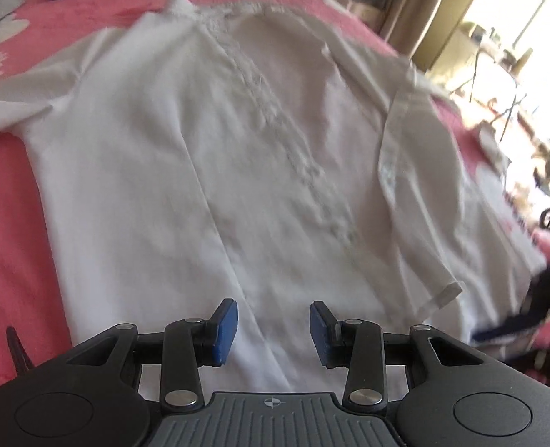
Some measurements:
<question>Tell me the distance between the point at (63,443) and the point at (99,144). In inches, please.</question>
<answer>8.0</answer>
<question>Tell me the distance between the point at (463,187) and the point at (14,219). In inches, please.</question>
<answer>16.0</answer>
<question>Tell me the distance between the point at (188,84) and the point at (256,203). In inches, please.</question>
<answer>5.6</answer>
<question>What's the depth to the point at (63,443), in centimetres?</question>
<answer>3.7</answer>
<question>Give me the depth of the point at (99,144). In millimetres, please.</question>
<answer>194</answer>
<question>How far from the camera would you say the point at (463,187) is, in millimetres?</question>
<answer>295</answer>
